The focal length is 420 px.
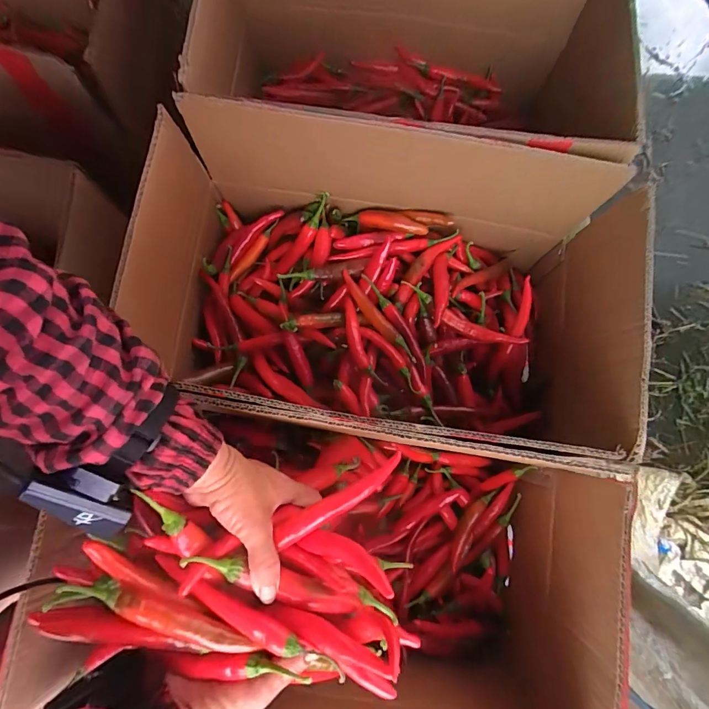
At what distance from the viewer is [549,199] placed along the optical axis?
520mm

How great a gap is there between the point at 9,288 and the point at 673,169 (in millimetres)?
2218

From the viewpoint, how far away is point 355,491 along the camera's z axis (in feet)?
1.15

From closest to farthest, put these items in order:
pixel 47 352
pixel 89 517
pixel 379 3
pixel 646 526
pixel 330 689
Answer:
pixel 47 352
pixel 89 517
pixel 330 689
pixel 379 3
pixel 646 526

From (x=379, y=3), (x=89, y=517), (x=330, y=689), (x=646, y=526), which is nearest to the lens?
(x=89, y=517)

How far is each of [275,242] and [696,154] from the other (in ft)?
6.51

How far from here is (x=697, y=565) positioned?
58.29 inches

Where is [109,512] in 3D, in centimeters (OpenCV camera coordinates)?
(-17.1, 11.0, 29.1)

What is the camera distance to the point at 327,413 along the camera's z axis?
38.8cm

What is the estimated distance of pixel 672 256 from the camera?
1745 mm

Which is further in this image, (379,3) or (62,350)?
(379,3)

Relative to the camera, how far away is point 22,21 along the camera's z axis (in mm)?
805

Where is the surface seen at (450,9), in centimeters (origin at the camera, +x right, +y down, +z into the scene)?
(15.1, -54.3, 65.8)

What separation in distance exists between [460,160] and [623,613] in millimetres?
475

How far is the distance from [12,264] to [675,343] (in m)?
1.95

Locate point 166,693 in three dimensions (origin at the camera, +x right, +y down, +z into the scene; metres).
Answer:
(-0.141, 0.255, 0.315)

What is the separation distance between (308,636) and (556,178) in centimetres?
52.2

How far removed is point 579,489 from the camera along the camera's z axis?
47.0cm

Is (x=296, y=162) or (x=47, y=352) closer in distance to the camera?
(x=47, y=352)

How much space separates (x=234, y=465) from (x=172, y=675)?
0.564ft

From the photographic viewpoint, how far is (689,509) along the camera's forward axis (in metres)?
1.51

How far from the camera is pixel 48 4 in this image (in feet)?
2.54

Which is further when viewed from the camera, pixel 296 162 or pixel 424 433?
pixel 296 162
